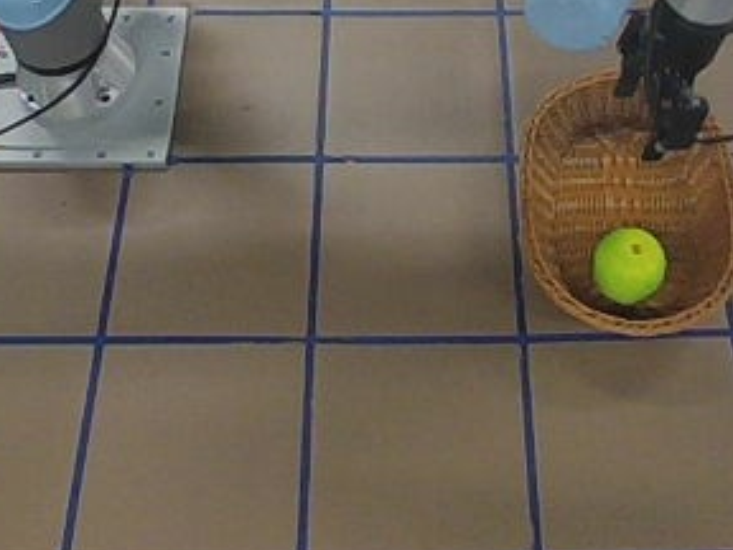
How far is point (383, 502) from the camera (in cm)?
97.7
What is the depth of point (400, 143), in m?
1.196
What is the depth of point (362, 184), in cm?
116.6
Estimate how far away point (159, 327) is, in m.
1.075
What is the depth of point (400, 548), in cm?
95.4
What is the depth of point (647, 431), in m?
1.009
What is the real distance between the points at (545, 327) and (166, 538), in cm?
46.4
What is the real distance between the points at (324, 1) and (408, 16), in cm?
12.1
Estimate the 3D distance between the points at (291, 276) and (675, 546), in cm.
51.0
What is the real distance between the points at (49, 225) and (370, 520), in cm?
52.8
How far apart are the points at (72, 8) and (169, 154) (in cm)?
21.7
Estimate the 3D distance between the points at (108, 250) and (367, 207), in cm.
31.4
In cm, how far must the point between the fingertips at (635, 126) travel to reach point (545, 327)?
24.8
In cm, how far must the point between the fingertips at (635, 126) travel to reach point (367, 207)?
33.8
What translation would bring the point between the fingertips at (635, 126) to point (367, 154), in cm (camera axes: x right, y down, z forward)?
-29.5, 2.0, 18.3
